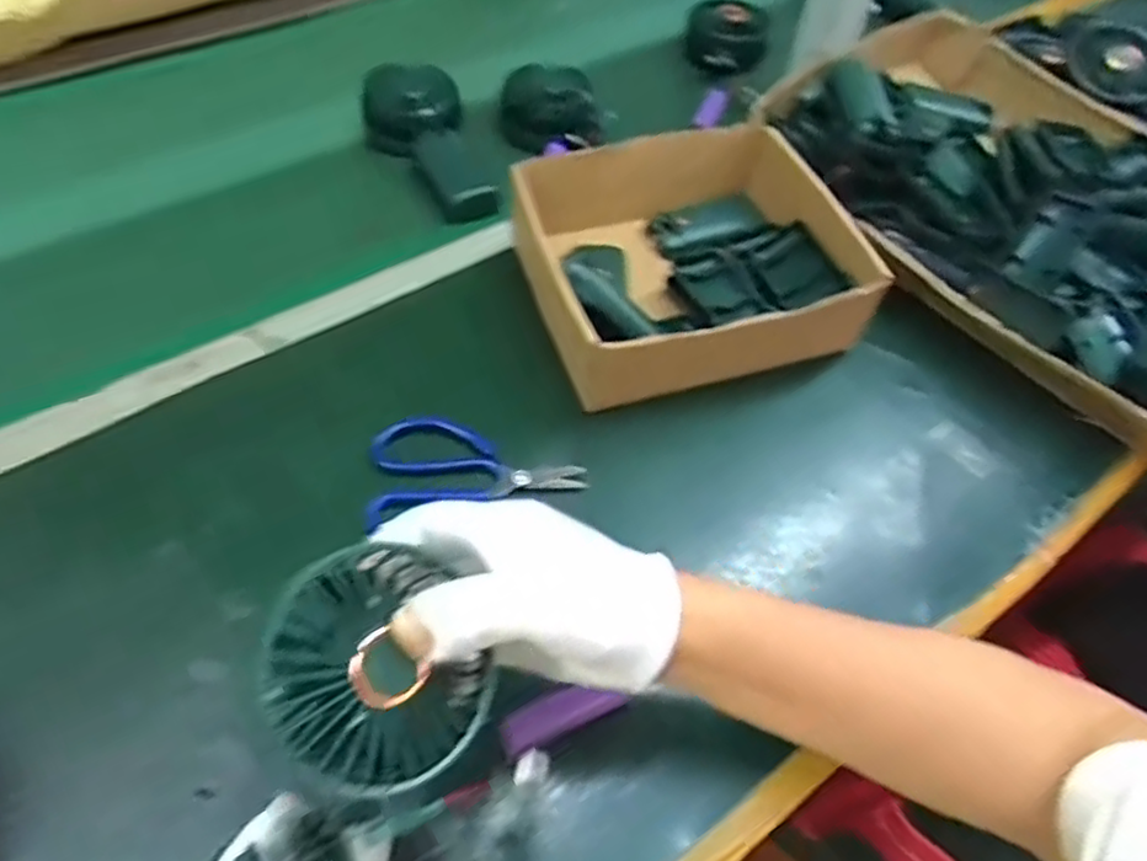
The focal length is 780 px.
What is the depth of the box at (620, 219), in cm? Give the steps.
Edge pixels: (532, 296), (851, 218)
Physical size ~ 23.1 cm
Size in the image = sqrt((851 - 532)**2 + (296 - 218)**2) = 328 px
Depth = focal length * physical size / size in the image = 780 * 23.1 / 328 = 54.9 cm
